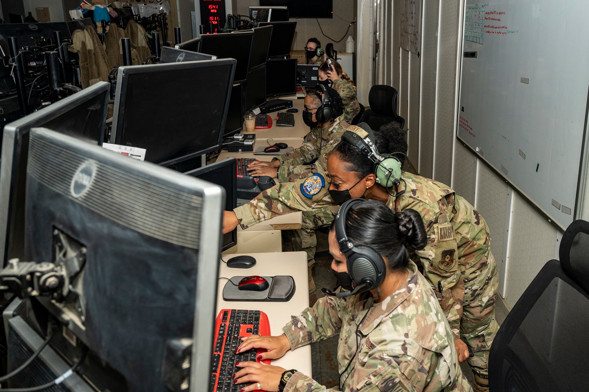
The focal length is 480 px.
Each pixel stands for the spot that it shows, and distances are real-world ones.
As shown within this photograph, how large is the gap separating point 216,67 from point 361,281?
33.4 inches

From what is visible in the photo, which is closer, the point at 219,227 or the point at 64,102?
the point at 219,227

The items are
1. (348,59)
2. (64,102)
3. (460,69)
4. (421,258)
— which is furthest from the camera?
(348,59)

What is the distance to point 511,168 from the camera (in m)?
2.24

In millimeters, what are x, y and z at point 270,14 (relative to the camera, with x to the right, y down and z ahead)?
(-286, -2162, 5723)

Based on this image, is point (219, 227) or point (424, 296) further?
point (424, 296)

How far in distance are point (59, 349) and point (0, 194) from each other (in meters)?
0.25

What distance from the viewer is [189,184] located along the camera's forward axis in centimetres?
51

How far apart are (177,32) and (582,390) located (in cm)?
338

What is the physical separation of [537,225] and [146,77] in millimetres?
1672

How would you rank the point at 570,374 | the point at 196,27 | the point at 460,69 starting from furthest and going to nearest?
the point at 196,27
the point at 460,69
the point at 570,374

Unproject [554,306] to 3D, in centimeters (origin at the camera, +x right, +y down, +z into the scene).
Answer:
(62, 26, 114)

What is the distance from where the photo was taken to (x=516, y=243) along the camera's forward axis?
2.30 meters

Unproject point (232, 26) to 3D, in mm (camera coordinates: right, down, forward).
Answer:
(-612, -1668, 4738)

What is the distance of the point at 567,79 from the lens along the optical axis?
5.53ft

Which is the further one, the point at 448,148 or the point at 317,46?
the point at 317,46

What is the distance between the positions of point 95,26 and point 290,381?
17.7 feet

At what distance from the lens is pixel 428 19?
392 centimetres

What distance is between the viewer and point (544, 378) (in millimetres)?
1150

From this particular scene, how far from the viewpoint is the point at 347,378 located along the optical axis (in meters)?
1.21

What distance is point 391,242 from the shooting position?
1176 millimetres

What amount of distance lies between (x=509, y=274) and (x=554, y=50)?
44.8 inches

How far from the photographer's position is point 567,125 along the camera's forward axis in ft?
5.57
